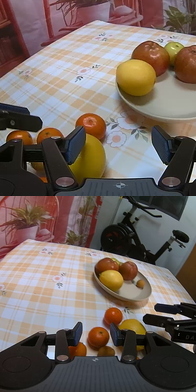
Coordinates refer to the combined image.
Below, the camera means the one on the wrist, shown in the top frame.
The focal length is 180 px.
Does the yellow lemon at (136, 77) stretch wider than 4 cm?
Yep.
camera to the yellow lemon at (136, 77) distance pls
259 mm.
